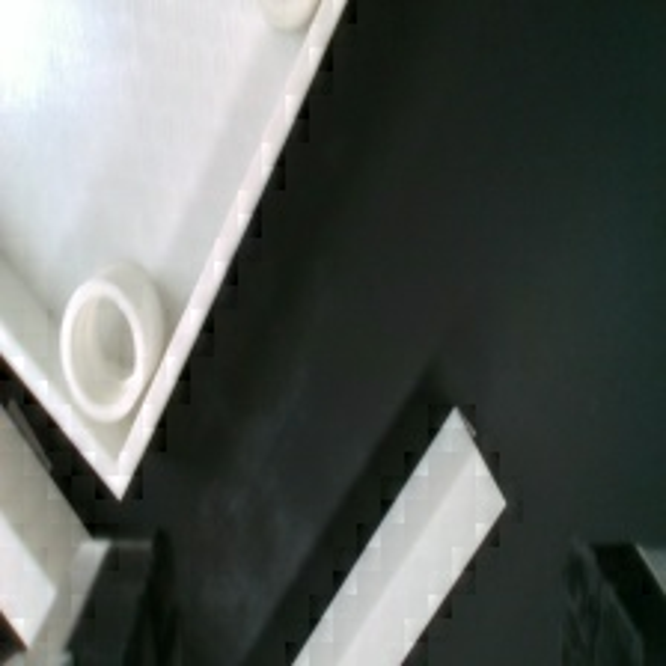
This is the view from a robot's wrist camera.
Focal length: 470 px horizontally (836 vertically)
### Give the depth of the spot at pixel [480, 447] relative to the camera.
Approximately 23.1cm.

### Do you have the round socket in sight? Yes or no?
yes

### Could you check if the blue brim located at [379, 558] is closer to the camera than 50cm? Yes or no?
This photo doesn't show any blue brim.

### The spot at pixel [373, 78] — depth?
Maybe 20.5cm.

